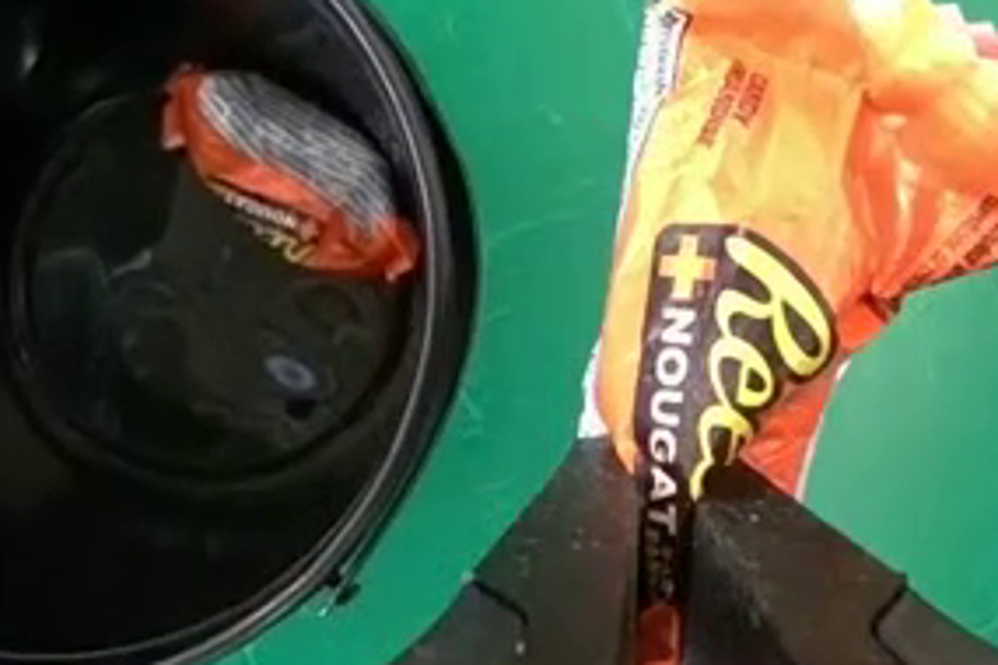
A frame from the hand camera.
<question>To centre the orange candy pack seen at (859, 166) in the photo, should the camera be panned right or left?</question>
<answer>right</answer>
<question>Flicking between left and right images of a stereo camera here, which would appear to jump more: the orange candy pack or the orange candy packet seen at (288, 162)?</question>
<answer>the orange candy pack</answer>
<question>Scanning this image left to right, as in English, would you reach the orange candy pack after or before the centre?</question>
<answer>after</answer>
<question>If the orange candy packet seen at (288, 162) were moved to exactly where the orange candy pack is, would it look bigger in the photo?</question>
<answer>yes</answer>
